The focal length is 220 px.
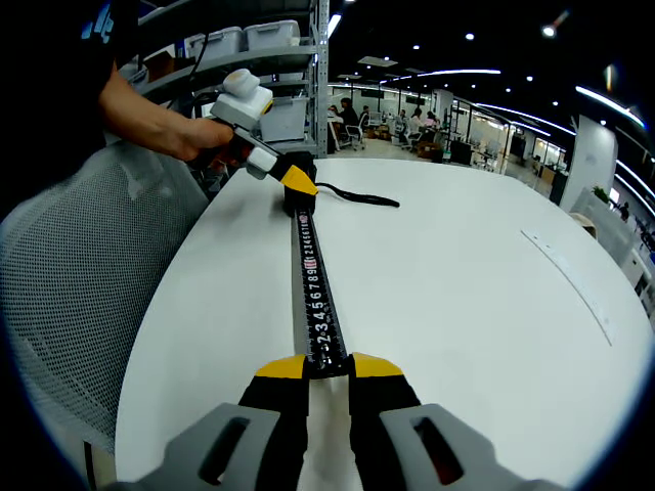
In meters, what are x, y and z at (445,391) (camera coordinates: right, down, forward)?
(0.082, 0.099, 0.115)

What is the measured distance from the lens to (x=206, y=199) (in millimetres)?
372

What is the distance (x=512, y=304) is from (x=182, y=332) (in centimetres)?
33.2

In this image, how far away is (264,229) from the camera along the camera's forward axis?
28.1cm

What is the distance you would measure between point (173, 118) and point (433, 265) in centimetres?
38.2

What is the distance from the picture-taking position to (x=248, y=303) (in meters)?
0.182

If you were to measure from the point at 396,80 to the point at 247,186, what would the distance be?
6970mm

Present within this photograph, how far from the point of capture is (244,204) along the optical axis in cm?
35.1

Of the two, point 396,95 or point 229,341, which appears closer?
point 229,341

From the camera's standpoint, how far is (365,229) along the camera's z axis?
0.282 m

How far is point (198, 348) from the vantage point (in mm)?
139

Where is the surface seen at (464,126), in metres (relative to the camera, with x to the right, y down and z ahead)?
(3.707, -3.555, 4.429)

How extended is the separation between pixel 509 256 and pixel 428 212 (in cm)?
15.5

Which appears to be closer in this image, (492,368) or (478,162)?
(492,368)

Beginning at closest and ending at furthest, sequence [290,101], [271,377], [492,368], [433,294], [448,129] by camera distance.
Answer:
[271,377], [492,368], [433,294], [290,101], [448,129]

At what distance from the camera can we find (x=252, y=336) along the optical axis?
15.5cm

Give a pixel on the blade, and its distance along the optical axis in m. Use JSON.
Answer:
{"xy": [312, 281], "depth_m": 0.168}

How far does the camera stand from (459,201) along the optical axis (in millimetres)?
386
